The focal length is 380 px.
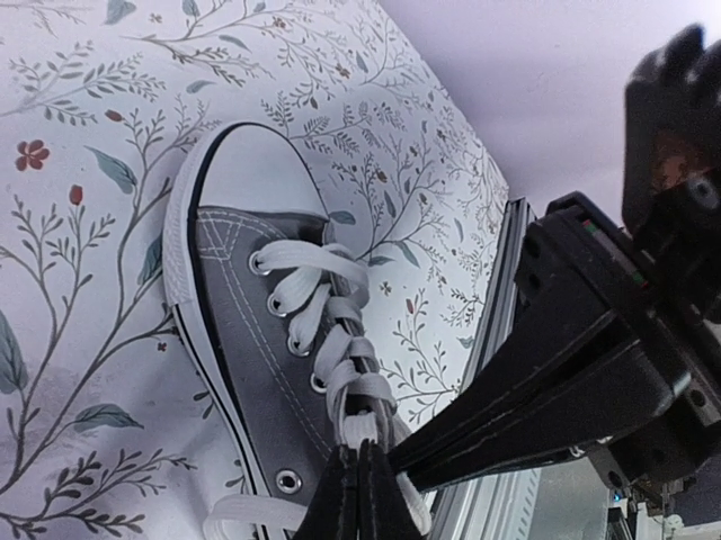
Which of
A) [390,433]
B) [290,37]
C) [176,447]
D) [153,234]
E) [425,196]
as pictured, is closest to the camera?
[390,433]

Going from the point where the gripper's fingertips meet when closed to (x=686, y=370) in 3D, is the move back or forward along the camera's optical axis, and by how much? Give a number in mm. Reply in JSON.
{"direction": "back", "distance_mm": 19}

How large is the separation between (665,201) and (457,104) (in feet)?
1.935

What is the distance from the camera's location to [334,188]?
10.04 inches

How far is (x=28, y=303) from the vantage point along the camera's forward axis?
0.105 meters

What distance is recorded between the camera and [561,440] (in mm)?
80

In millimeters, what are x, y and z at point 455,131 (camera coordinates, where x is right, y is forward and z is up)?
(133, 488, 182)

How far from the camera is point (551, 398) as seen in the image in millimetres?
85

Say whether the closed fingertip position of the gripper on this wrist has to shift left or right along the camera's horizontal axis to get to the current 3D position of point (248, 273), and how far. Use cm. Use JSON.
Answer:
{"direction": "left", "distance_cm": 3.9}

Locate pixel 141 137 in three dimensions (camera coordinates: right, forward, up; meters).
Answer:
(-0.106, 0.162, 0.063)

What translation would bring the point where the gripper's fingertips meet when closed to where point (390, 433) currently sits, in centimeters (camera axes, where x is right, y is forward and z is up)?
(1.0, 1.4, 0.1)

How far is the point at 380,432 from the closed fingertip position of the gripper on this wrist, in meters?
0.013

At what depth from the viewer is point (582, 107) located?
19.95 inches

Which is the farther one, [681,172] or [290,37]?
[290,37]

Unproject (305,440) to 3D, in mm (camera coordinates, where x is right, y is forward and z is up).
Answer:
(-17, 120, -59)

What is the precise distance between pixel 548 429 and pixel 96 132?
208 mm

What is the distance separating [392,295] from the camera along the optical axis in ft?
0.850

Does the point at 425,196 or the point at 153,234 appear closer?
the point at 153,234

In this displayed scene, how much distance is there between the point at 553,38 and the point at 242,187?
21.93 inches

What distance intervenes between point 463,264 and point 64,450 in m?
0.334

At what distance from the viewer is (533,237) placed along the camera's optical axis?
0.116 m

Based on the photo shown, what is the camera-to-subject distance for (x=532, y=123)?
55.5cm

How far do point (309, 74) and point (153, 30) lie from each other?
13.3cm

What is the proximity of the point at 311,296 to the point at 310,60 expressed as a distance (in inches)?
9.71

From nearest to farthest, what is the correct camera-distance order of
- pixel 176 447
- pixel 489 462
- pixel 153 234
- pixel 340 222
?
pixel 489 462 → pixel 176 447 → pixel 153 234 → pixel 340 222

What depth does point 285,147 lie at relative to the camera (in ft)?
0.566
